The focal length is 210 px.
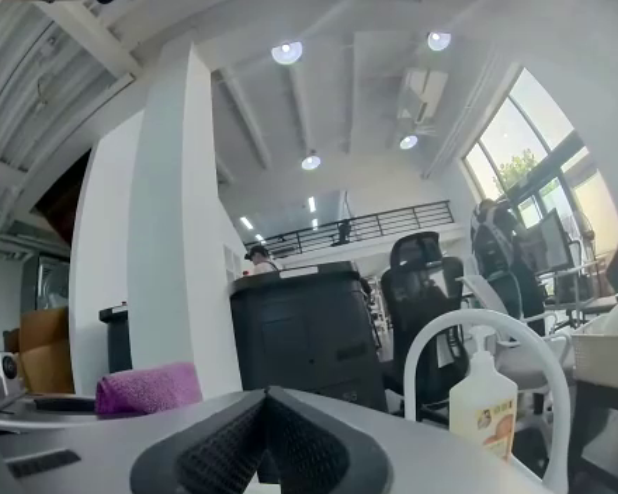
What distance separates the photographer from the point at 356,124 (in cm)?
543.0

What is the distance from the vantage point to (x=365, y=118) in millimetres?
5318

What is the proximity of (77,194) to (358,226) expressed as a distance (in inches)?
240.58

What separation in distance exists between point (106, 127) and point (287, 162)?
5.397m

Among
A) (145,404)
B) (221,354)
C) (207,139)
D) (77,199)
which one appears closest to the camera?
(145,404)

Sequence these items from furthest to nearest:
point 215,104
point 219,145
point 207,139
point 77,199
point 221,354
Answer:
point 219,145 > point 215,104 > point 77,199 > point 207,139 > point 221,354

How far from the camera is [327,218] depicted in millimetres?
6984

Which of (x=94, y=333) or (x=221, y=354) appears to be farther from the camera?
(x=94, y=333)

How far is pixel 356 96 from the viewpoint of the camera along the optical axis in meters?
4.671

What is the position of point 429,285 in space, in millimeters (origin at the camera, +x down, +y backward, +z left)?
(169, -993, -589)

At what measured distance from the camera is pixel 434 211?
19.808 feet

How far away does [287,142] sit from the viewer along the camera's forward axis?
5.605m

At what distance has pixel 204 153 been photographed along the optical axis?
0.720 meters

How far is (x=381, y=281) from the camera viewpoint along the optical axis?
100.7 cm

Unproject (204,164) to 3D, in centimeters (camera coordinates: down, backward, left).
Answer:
(-31.3, -70.3, 36.5)

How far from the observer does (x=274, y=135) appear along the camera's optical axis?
5322mm

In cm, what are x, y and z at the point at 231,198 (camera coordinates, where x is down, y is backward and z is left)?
(-158.9, -640.3, 239.0)

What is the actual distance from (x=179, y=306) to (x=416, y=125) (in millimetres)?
6453

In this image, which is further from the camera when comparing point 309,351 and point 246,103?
point 246,103

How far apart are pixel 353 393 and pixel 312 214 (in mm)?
6434

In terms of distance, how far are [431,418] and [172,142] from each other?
183.3cm

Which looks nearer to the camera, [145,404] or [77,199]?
[145,404]

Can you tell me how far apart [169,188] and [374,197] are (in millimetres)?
6438
